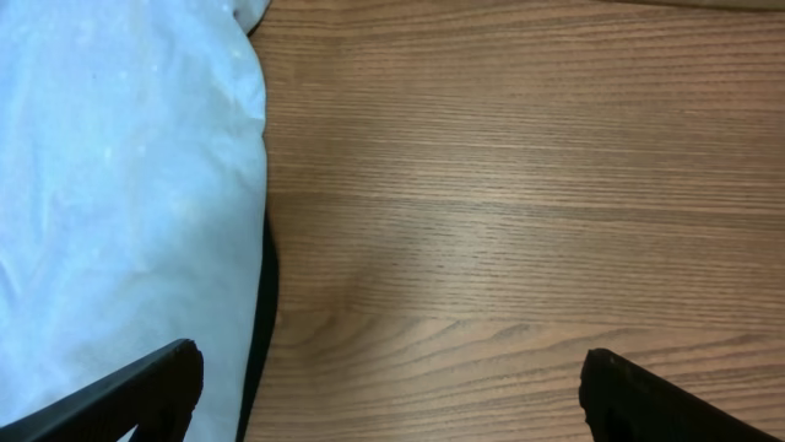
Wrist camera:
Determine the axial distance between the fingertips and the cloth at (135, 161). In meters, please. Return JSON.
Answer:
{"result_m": 0.187}
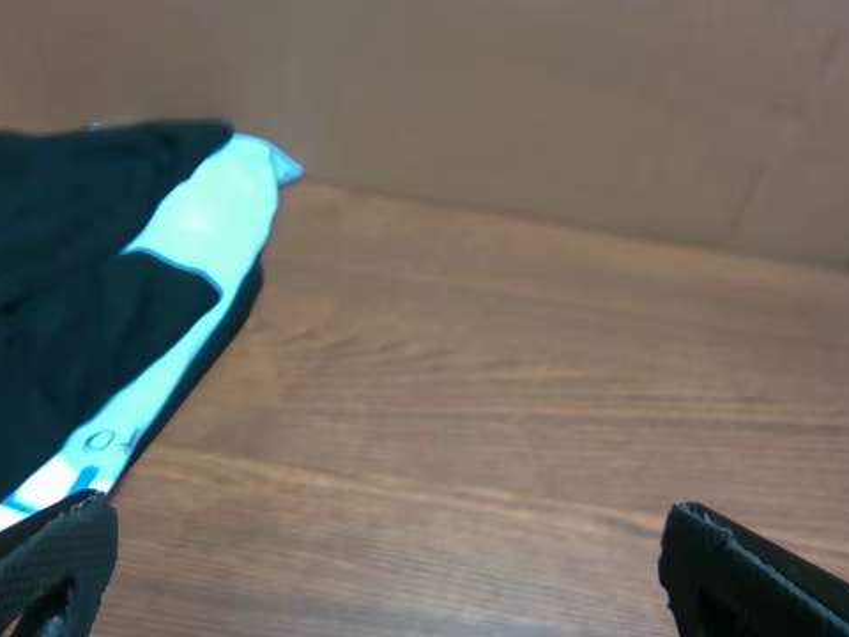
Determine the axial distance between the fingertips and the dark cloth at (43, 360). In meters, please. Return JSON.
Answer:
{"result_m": 0.177}
